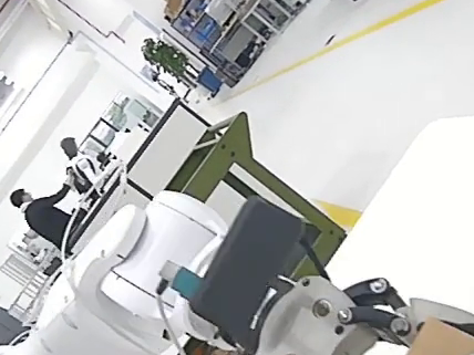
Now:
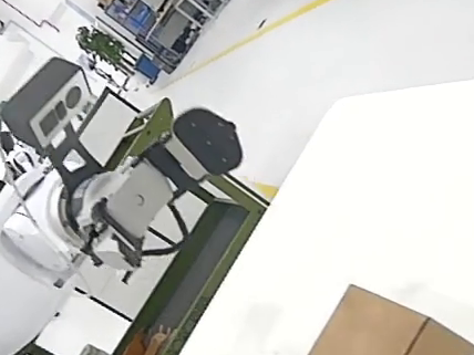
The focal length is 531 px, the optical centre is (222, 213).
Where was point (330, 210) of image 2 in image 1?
[423, 238]
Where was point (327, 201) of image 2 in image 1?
[419, 229]
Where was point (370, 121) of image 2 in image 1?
[468, 146]
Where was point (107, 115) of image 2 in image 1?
[176, 127]
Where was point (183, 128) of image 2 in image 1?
moved
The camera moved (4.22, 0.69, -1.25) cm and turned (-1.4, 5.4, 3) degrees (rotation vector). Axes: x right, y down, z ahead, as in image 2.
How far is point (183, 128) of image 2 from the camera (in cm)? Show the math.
In image 1: it moved, so can't triangulate
Depth: about 38.5 cm
